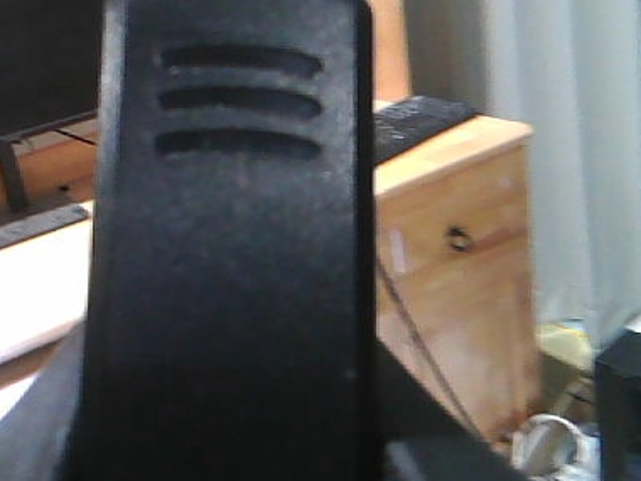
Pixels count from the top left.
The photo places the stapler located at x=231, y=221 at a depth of 8.6 centimeters.
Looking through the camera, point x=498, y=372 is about 149.9 centimeters away.
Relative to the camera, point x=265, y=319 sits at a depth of 8.7 centimeters.
